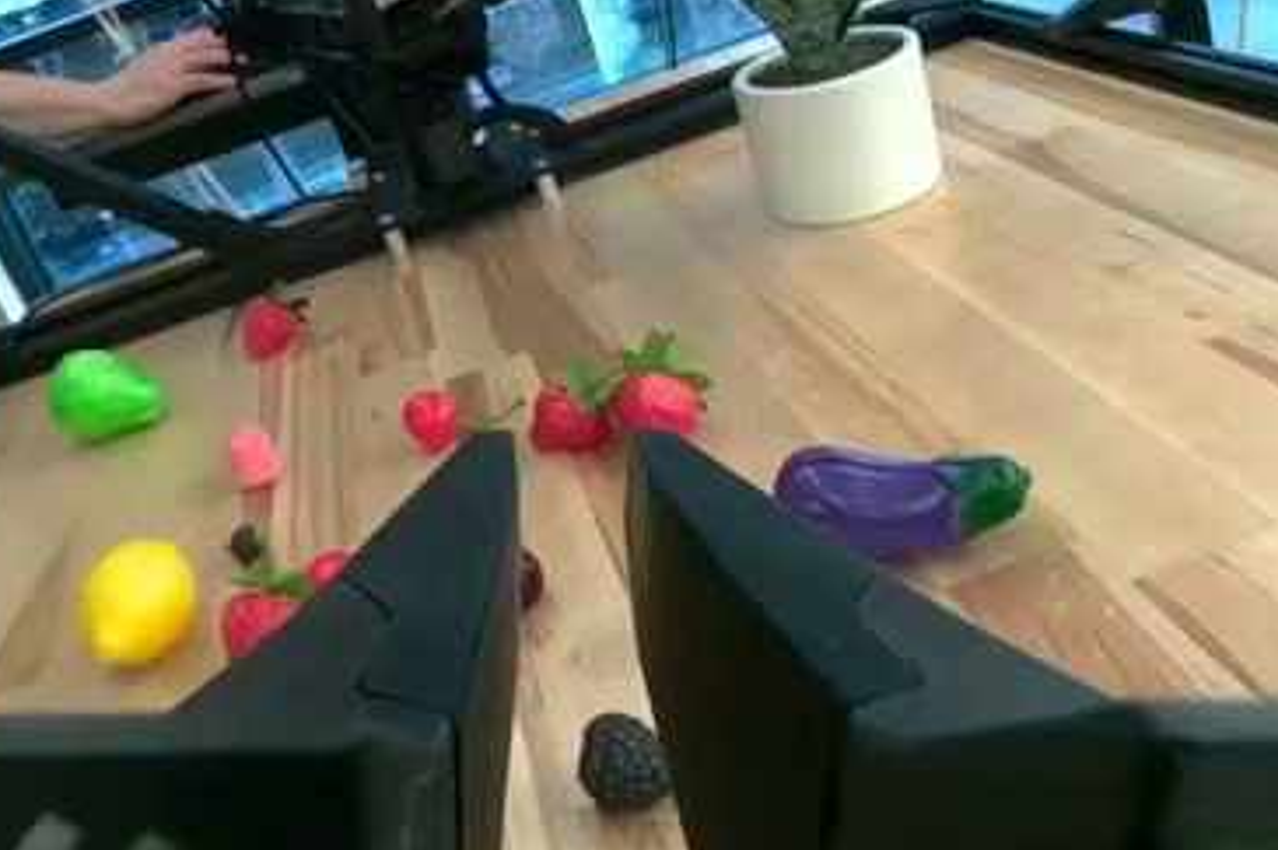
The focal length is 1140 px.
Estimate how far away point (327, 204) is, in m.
0.84
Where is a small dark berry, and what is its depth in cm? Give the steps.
Position in the image: (621, 753)
Edge pixels: (624, 715), (624, 809)
Span in pixels = 809 - 715 = 94 px
Actual span ≈ 2.3 cm
Distance from the camera = focal length * actual span / span in pixels = 1140 * 2.3 / 94 = 27.9 cm
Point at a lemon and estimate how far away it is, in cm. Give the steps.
Position in the image: (141, 592)
Edge pixels: (138, 543), (138, 662)
Span in pixels = 662 - 543 = 119 px
Actual span ≈ 4.4 cm
Distance from the camera = focal length * actual span / span in pixels = 1140 * 4.4 / 119 = 42.2 cm
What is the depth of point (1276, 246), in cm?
44.2
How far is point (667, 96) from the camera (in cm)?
83.0
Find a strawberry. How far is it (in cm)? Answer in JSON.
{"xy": [568, 407], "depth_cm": 46.1}
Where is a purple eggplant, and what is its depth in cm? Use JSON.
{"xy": [901, 508], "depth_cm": 33.5}
